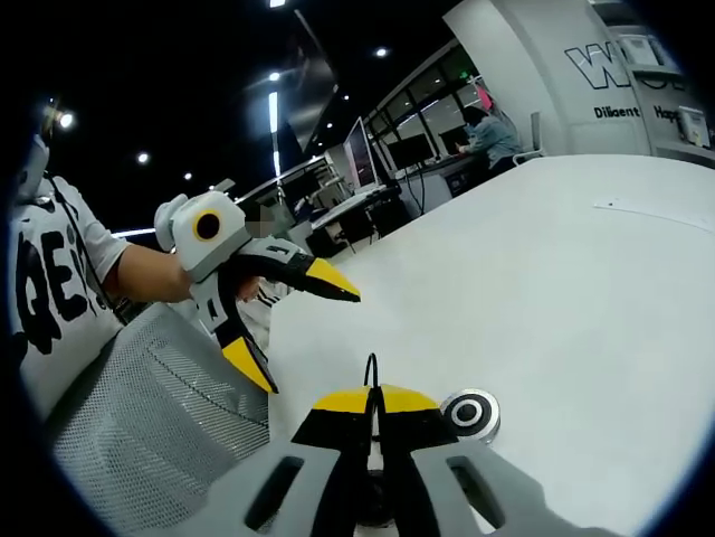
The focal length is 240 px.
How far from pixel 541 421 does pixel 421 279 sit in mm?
255

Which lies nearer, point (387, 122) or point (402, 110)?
point (402, 110)

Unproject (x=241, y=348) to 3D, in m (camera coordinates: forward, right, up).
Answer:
(0.145, -0.090, -0.053)

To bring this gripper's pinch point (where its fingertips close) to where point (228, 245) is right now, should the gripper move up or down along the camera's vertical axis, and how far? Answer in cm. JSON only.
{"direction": "up", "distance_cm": 8.8}

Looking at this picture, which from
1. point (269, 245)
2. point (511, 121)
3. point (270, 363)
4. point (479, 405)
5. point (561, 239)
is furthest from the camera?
point (511, 121)

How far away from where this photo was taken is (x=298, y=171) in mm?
4342

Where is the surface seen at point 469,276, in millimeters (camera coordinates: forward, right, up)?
(282, 129, -4)

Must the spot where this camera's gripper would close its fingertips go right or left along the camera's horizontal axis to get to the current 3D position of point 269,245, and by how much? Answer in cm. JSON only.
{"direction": "left", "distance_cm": 9.7}

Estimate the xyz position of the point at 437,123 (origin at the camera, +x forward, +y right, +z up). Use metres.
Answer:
(3.213, 1.135, 2.481)

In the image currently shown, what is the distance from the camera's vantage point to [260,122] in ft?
9.043

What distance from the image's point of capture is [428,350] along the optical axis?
8.19 inches

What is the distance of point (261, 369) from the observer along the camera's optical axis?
0.458ft

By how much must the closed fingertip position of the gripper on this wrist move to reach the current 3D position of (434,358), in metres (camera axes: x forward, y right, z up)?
(0.070, 0.054, -0.013)

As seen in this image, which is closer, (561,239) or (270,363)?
(561,239)

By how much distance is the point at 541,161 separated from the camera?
66.5cm

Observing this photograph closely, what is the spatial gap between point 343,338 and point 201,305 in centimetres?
17.6

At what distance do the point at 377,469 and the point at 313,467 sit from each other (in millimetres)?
116

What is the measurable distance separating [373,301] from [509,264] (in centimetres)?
19.5

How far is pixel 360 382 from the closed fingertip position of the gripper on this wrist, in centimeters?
9.5

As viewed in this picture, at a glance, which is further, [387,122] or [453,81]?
[387,122]

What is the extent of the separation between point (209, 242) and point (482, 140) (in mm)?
2138

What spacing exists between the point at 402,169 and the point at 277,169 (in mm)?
3029

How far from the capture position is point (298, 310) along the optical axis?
0.437 m

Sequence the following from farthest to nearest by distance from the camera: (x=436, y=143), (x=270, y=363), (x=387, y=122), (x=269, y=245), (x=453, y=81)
1. (x=387, y=122)
2. (x=436, y=143)
3. (x=453, y=81)
4. (x=270, y=363)
5. (x=269, y=245)

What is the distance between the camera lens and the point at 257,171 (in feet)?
13.519

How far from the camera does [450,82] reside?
2.492 m

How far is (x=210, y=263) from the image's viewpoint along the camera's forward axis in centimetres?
18.0
